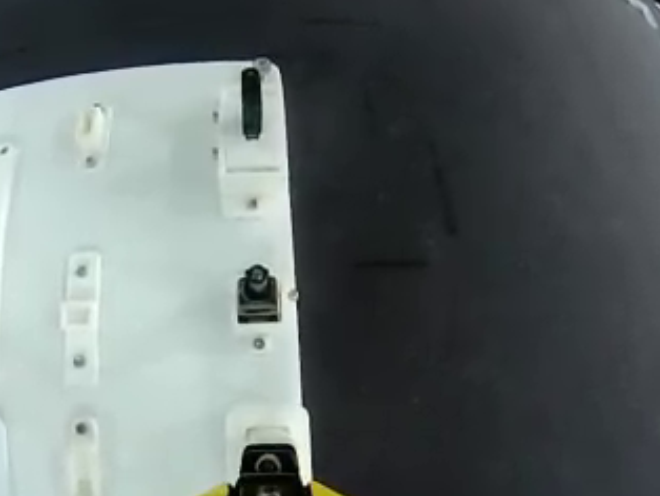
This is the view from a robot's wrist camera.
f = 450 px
Operator: I'd like the distance from the camera to the small black connector at pixel column 259, row 291. Give it in cm. No need to be exact. Number only.
Robot: 17
Operator: How distant is the small black connector at pixel column 259, row 291 from point column 24, row 288 (cm)? No need to be exact. Number only.
Robot: 11
Operator: depth of point column 530, row 49 relative to point column 589, row 291, how much more
Give it in cm. No need to be exact. Number only.
Robot: 6
Operator: Please tell me the depth of point column 24, row 288 as seen from the camera. Give it in cm. No need to be exact. Number only.
Robot: 17
Operator: Distance of point column 406, row 471 from the lens (cm)? No need to be exact. Number only.
Robot: 19
Operator: What's the range from the camera to point column 349, row 59 (cm)? No need to be exact. Number only.
Robot: 25
Operator: Please tell me whether point column 74, row 455 or point column 104, row 55 is farther from the camera.
Robot: point column 104, row 55
Operator: Point column 589, row 291 is how far from point column 530, row 49 (cm)? No need to be exact. Number only.
Robot: 19
